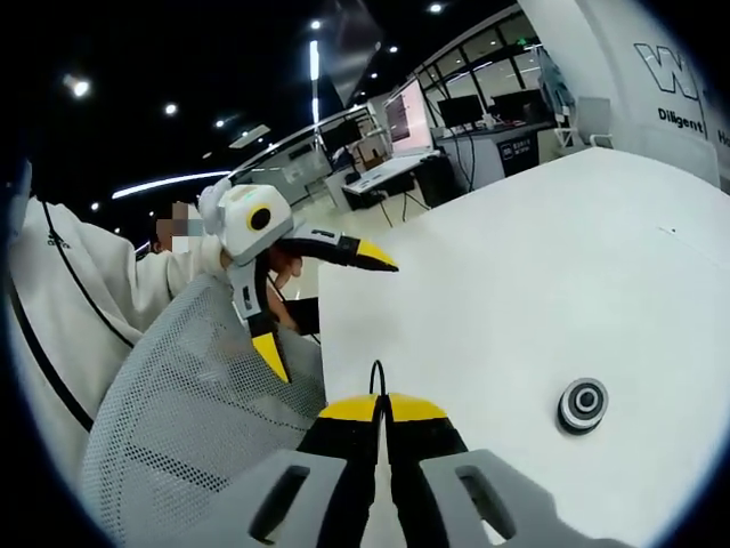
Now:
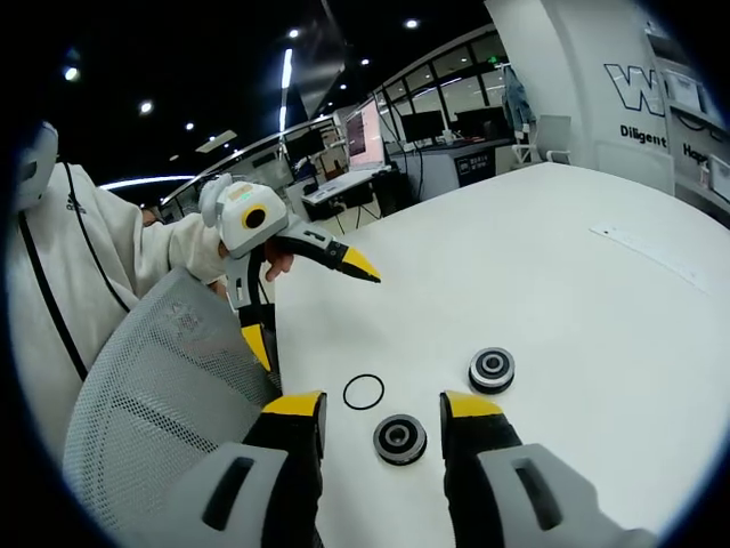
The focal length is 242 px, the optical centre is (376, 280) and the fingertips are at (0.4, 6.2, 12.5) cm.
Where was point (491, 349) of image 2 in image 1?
[583, 381]
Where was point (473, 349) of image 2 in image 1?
[563, 380]
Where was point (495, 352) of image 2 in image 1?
[589, 384]
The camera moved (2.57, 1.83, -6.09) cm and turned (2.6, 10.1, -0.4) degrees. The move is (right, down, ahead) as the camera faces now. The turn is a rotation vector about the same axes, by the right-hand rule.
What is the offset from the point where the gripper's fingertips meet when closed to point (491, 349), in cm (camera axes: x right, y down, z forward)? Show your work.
Same point in image 1: (583, 381)
Lens distortion: too large to triangulate
Depth by eye: about 20.1 cm
Right of the camera: about 10.7 cm
Down from the camera: about 6.5 cm
Offset = (right, down, depth) - fingertips = (10.7, 6.5, 20.1) - (0.4, 6.2, 12.5) = (10.3, 0.3, 7.6) cm
If I closed now, would that point be between the fingertips? no
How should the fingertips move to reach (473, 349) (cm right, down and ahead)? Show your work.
Same point in image 1: (563, 380)
Lens distortion: too large to triangulate
Depth by eye: about 22.9 cm
Right of the camera: about 10.1 cm
Down from the camera: about 7.2 cm
Offset = (right, down, depth) - fingertips = (10.1, 7.2, 22.9) - (0.4, 6.2, 12.5) = (9.7, 1.0, 10.4) cm
If I closed now, would that point be between the fingertips? no
